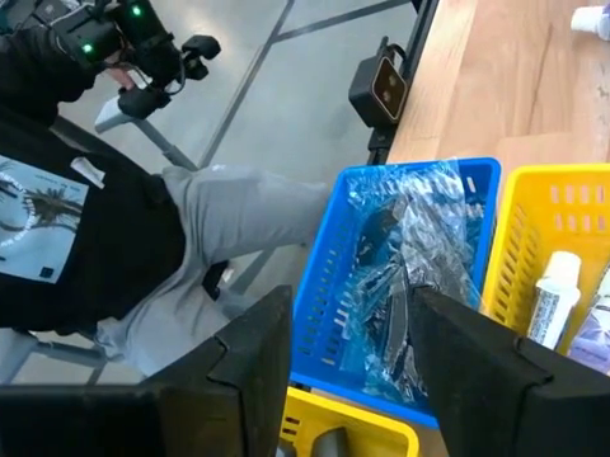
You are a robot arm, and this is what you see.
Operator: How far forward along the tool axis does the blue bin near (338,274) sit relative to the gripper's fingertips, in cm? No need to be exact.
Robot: 17cm
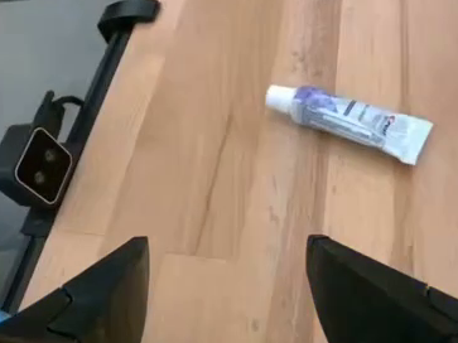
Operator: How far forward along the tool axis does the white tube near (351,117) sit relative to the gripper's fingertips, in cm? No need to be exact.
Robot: 15cm
